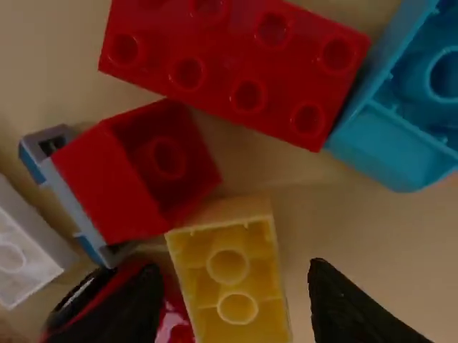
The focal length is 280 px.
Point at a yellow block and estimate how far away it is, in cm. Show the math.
Pixel: (230, 274)
Opposite edges: (179, 283), (279, 267)
Span in the image = sqrt((279 - 179)^2 + (283 - 267)^2) = 101 px
Actual span: about 3.2 cm
Depth = focal length * actual span / span in the image = 280 * 3.2 / 101 = 8.9 cm
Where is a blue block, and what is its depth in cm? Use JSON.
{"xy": [408, 121], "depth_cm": 7.9}
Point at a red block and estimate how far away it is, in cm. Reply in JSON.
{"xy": [236, 60], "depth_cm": 7.3}
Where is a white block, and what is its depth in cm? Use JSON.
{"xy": [25, 246], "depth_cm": 10.2}
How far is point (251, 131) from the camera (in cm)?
10.0
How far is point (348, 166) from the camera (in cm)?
10.2
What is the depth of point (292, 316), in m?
0.122
